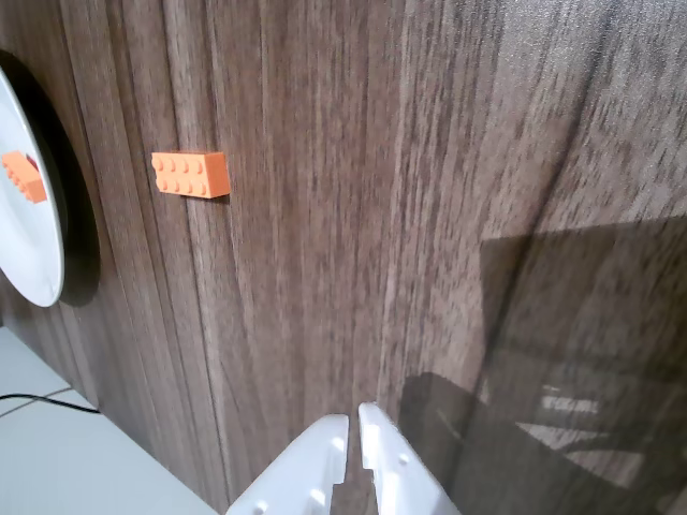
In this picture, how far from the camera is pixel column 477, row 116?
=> 95 millimeters, roughly.
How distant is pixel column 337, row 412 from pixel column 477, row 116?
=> Estimated: 126 millimeters.
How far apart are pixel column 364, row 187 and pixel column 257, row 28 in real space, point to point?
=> Approximately 64 millimeters.
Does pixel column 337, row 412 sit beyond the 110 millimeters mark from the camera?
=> Yes
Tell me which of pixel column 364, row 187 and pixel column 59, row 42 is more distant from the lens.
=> My answer is pixel column 59, row 42.
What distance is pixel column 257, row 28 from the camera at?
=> 124 millimeters from the camera.
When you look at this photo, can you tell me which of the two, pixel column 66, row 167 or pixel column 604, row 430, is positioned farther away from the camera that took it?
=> My answer is pixel column 66, row 167.
